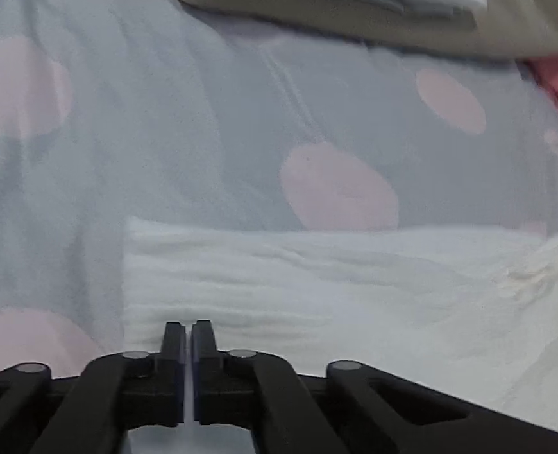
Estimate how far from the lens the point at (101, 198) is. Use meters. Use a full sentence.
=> Measured from the camera, the point at (101, 198) is 0.192 meters away.
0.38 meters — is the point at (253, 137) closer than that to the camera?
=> yes
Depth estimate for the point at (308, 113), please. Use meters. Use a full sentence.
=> Seen from the camera, the point at (308, 113) lies at a depth of 0.275 meters.
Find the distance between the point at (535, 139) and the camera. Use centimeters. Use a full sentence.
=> Looking through the camera, the point at (535, 139) is about 40.9 centimeters away.
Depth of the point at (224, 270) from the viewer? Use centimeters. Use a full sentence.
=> Measured from the camera, the point at (224, 270) is 16.9 centimeters away.
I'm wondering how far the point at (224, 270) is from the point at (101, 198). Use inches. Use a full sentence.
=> A string stretched from the point at (101, 198) to the point at (224, 270) would measure 2.6 inches.
